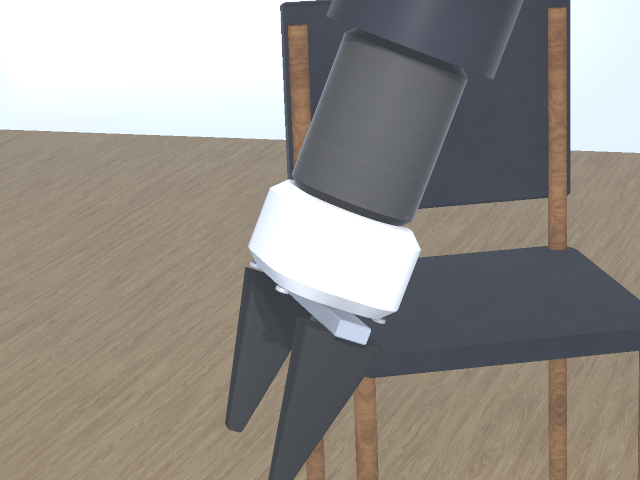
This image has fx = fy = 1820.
depth check: the spot at (427, 218) beyond the spot at (214, 413)? Yes
Assess if the spot at (410, 206) is at a larger distance from the camera than the spot at (614, 191). No
96 centimetres — is the spot at (351, 152) closer than that to the camera? Yes
